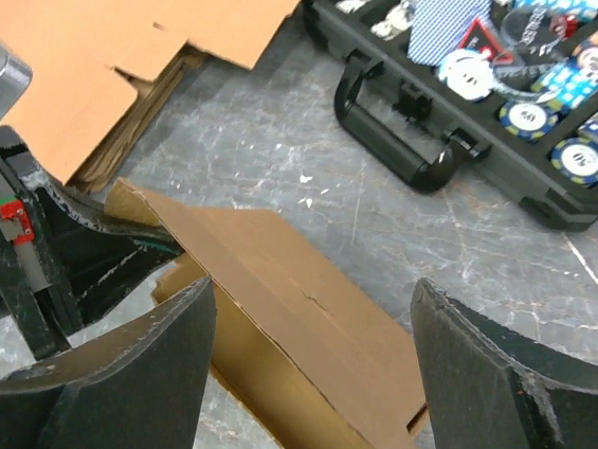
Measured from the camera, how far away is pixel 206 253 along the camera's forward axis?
216mm

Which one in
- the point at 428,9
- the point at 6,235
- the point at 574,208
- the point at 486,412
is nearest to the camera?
the point at 486,412

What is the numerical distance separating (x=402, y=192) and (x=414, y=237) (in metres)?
0.045

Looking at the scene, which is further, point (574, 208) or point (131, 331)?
point (574, 208)

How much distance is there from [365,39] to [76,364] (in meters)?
0.385

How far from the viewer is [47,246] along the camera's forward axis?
195 millimetres

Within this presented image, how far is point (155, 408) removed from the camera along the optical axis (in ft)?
0.306

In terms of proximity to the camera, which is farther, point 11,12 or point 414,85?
point 11,12

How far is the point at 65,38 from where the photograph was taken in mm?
479

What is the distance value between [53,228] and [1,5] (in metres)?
0.454

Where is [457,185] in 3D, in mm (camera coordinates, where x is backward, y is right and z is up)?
(-391, 137, 33)

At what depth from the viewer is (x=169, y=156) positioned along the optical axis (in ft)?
1.470

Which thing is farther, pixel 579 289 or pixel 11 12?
pixel 11 12

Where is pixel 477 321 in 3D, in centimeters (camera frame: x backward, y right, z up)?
(-10.1, 4.0, -2.2)

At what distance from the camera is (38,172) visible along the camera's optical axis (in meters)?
0.193

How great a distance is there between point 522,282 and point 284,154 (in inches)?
9.17

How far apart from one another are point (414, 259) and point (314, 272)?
9.5 centimetres

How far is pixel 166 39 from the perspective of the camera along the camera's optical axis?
0.435 meters

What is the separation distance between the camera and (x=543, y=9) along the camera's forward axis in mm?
385

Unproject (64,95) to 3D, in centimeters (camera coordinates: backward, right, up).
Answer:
(-44.5, -22.3, 12.2)

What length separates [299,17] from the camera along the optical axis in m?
0.515

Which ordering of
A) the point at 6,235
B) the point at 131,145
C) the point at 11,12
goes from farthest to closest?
1. the point at 11,12
2. the point at 131,145
3. the point at 6,235

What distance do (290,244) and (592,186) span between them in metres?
0.223
